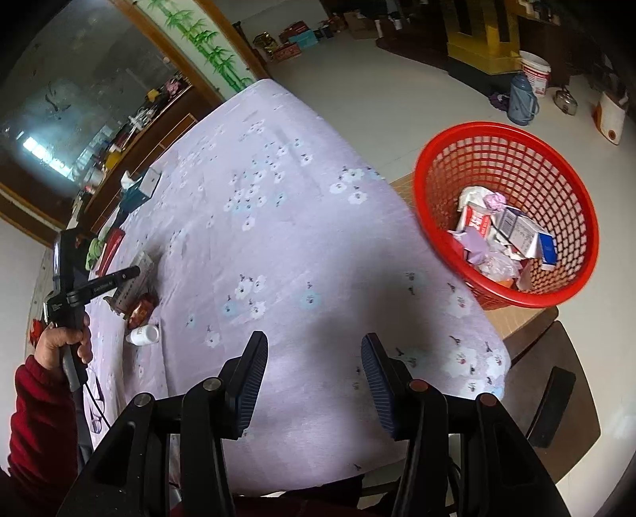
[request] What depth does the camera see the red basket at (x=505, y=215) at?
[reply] About 9.2 inches.
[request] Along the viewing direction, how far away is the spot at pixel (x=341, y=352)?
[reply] About 7.8 inches.
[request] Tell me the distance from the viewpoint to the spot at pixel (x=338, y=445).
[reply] About 6.5 inches.
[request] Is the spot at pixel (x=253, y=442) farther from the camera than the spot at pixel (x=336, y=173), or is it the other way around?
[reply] The spot at pixel (x=336, y=173).
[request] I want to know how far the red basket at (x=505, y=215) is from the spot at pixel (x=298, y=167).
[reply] About 11.1 inches.
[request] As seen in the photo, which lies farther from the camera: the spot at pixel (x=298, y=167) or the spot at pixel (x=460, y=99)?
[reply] The spot at pixel (x=460, y=99).
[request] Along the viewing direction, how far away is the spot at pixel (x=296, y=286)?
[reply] About 9.5 inches.
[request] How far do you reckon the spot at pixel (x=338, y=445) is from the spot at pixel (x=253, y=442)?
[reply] About 3.5 inches.
